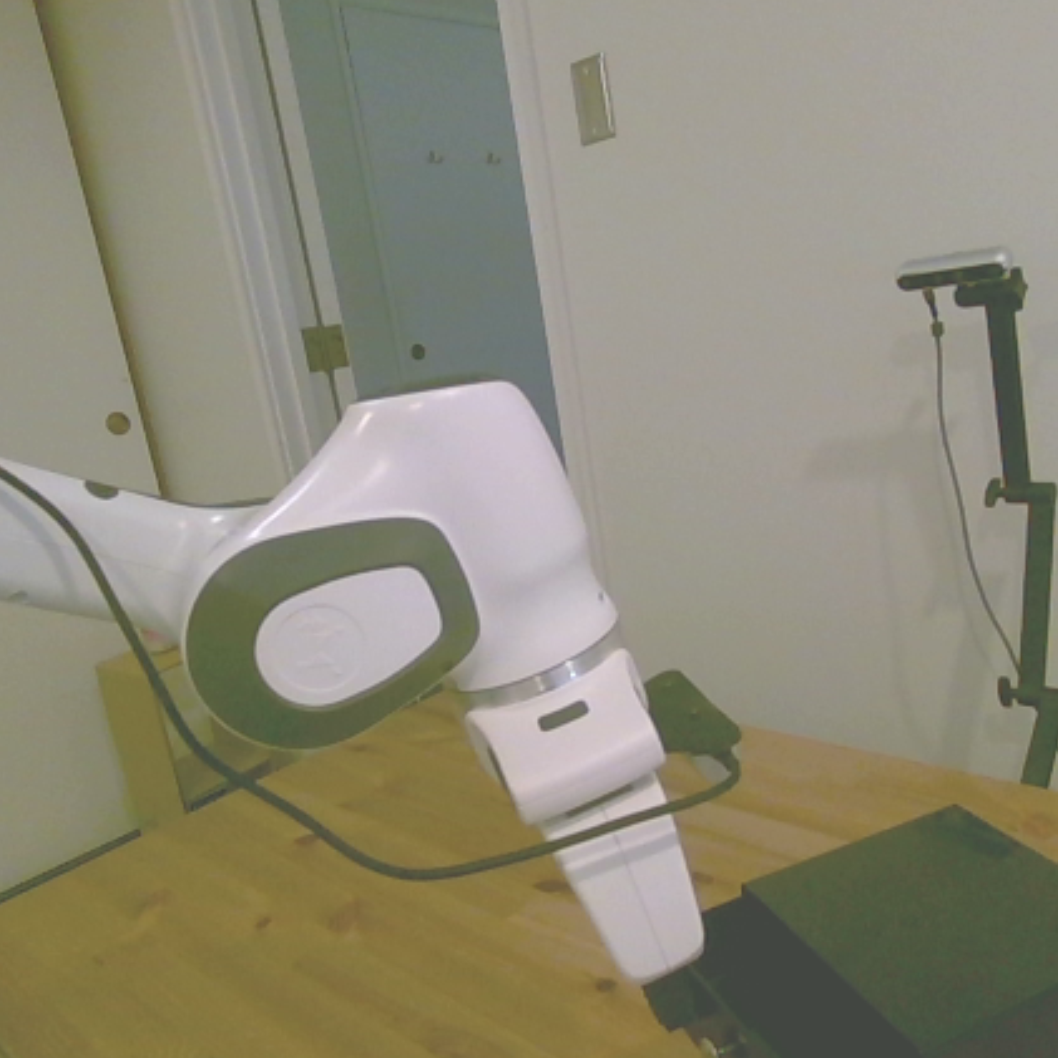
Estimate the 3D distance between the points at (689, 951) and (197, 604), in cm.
23.5
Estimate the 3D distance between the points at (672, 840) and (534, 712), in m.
0.080
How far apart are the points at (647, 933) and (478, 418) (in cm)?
21.7
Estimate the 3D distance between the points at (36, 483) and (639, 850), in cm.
30.5
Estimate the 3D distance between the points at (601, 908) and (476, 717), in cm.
10.0
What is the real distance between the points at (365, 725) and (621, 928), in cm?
12.9
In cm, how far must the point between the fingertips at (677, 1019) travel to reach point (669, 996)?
2.5
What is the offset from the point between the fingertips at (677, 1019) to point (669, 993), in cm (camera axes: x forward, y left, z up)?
-1.6, 0.4, 2.0
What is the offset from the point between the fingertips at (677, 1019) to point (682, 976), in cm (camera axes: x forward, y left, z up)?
-1.8, -0.2, 3.0
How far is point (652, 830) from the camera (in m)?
0.390
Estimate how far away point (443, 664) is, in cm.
39.2
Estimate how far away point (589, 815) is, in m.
0.393
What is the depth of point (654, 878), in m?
0.389
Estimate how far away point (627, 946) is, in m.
0.388
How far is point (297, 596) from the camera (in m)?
0.363
